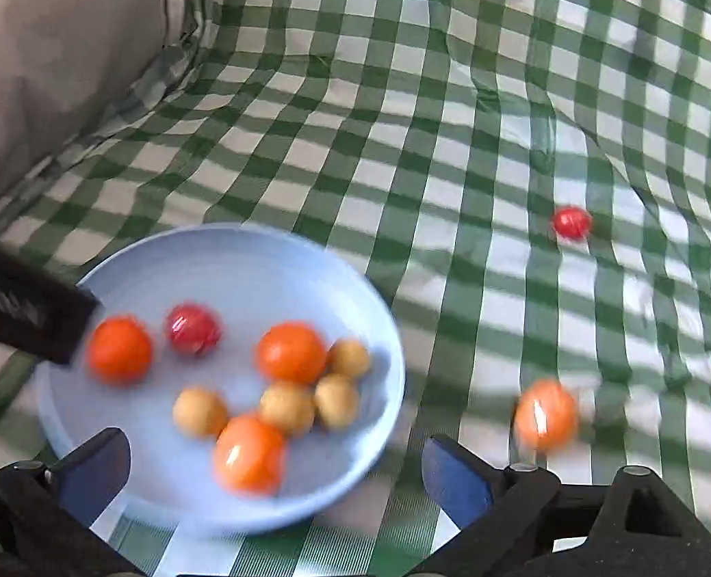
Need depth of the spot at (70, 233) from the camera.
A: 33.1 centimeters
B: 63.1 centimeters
A
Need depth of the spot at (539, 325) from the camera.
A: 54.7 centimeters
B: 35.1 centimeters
B
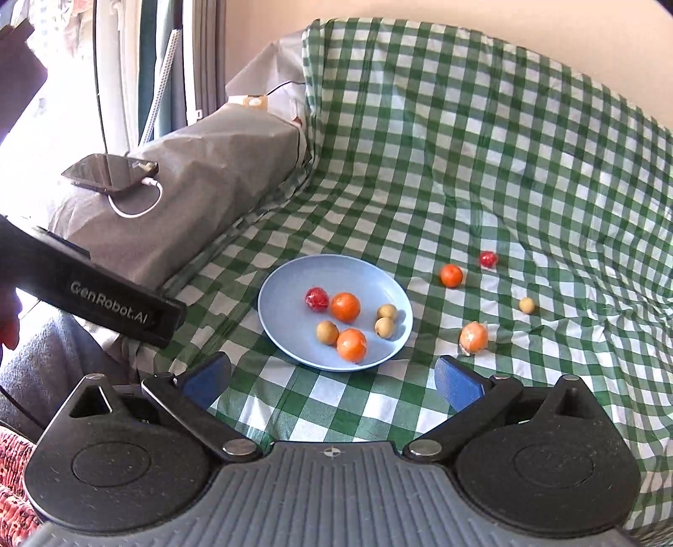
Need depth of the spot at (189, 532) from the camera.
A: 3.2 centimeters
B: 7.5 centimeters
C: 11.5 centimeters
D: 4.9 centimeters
A
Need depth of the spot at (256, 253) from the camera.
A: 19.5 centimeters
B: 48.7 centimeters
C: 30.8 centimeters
B
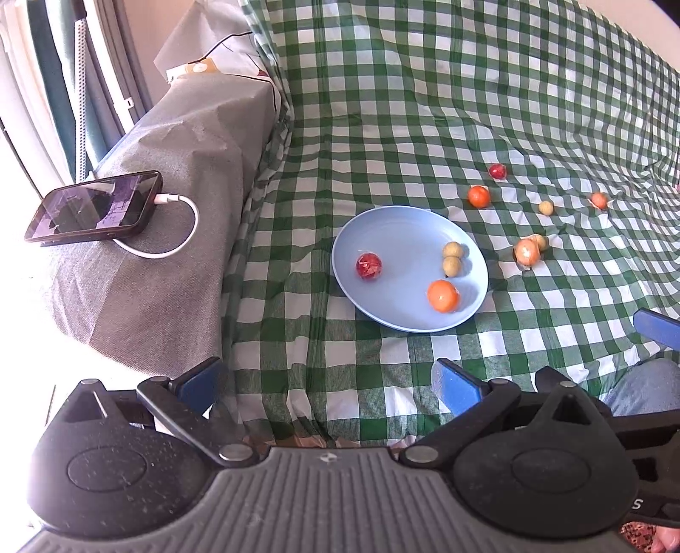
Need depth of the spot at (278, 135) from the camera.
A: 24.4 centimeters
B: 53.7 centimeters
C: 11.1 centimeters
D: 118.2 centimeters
B
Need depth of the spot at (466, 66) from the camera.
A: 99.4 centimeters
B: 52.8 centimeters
B
